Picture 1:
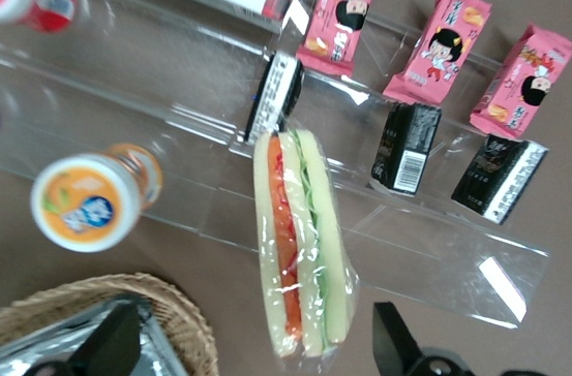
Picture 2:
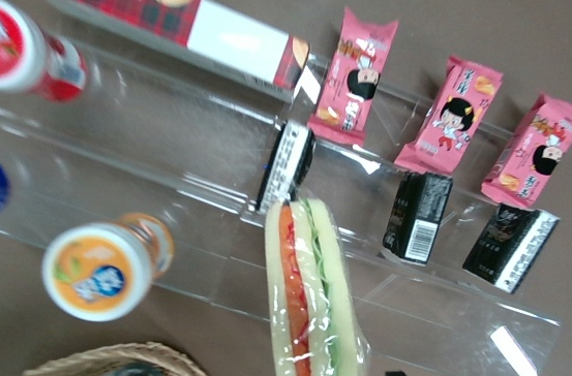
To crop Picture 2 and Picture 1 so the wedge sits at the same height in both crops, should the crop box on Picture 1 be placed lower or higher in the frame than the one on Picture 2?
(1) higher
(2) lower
1
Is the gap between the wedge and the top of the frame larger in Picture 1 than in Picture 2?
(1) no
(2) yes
1
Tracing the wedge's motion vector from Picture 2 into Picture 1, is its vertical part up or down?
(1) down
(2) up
2
